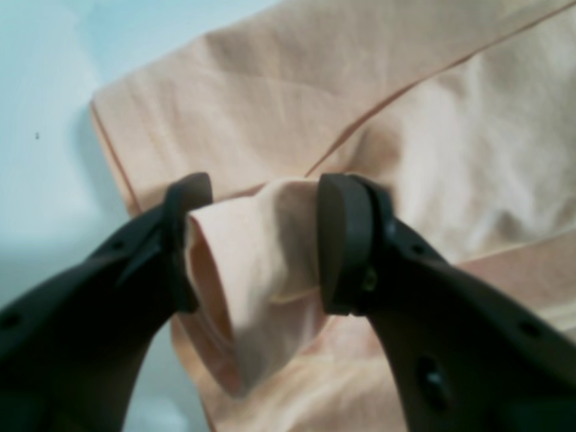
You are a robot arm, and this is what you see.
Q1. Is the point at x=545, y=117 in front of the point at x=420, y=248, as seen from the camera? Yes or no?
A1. No

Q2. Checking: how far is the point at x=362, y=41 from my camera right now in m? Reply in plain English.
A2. The point at x=362, y=41 lies at roughly 0.128 m from the camera.

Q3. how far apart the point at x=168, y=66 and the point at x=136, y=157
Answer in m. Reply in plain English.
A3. The distance separating the point at x=168, y=66 and the point at x=136, y=157 is roughly 0.042 m.

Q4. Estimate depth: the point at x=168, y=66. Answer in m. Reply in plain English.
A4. The point at x=168, y=66 lies at roughly 0.135 m from the camera.

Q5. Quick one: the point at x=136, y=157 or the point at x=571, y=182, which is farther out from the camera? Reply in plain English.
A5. Between the point at x=571, y=182 and the point at x=136, y=157, the more distant from the lens is the point at x=136, y=157.

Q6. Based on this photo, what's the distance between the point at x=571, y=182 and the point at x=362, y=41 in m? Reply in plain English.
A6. The distance of the point at x=571, y=182 from the point at x=362, y=41 is about 0.091 m.

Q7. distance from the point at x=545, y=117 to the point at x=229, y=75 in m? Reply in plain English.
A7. Measured in 3D, the distance from the point at x=545, y=117 to the point at x=229, y=75 is 0.119 m.

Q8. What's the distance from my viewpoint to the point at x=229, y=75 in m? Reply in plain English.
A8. The distance between the camera and the point at x=229, y=75 comes out to 0.135 m.

